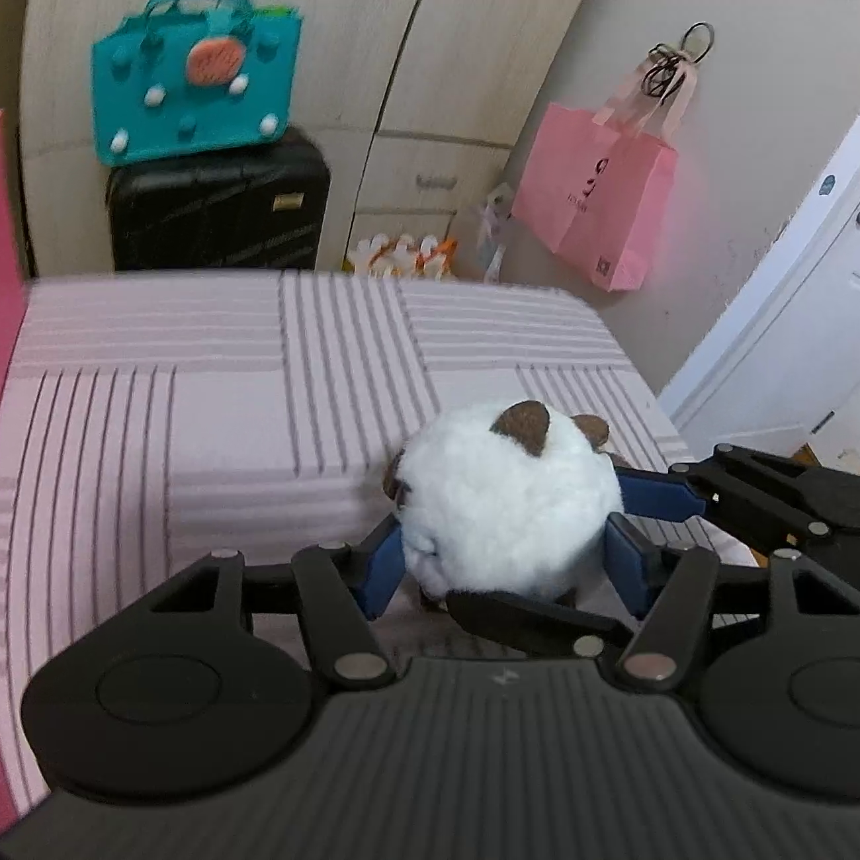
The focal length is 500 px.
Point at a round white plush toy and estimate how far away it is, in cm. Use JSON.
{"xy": [507, 506], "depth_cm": 12.5}
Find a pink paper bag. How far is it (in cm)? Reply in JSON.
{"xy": [596, 198], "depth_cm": 76.4}
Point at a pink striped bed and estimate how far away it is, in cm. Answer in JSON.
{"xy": [200, 424], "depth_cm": 18.0}
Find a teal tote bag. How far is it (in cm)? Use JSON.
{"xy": [194, 86], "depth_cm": 45.0}
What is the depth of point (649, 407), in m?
0.308
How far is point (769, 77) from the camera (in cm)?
52.6
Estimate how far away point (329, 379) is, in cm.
22.5
